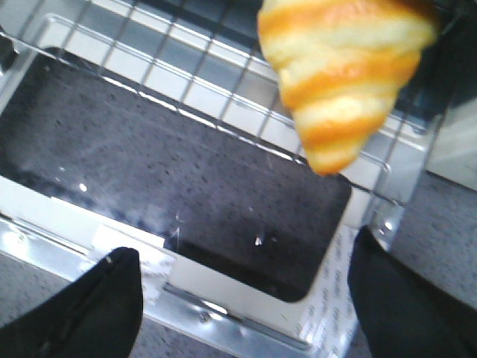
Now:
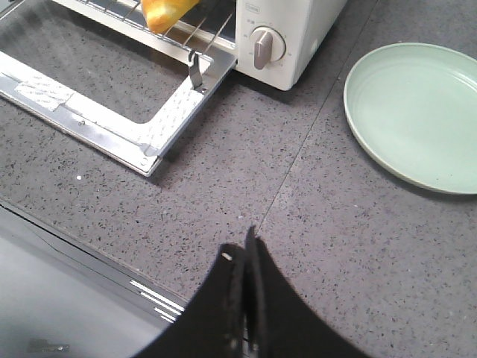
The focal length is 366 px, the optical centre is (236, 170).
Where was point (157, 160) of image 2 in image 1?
out of view
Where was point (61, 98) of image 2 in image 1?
[159, 272]
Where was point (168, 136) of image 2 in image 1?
[346, 330]
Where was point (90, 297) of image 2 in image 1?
hidden
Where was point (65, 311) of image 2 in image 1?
hidden
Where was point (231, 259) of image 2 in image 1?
on the gripper
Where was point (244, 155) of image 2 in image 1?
hidden
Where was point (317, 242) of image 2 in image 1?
out of view
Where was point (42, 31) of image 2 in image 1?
[62, 92]
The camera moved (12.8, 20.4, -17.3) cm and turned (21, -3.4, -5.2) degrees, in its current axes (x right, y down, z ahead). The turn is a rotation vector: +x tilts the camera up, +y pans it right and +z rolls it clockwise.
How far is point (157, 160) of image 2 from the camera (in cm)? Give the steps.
Match in image 1: out of view, so can't triangulate
Estimated depth ≈ 33.2 cm
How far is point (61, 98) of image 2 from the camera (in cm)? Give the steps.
Match in image 1: (159, 272)
Lens distortion: small
Without the rotation = (159, 272) rotated by (-21, 3.4, 5.2) degrees = (152, 430)
Parallax in y = 430 - 98 = 332 px
Pixels from centre = 430 - 170 = 260 px
Depth = (focal length · move down - pixels from centre · move ahead) / parallax = (366 · 20.4 - 260 · (-17.3)) / 332 = (7466.4 - (-4498)) / 332 = 11964.4 / 332 = 36.0 cm
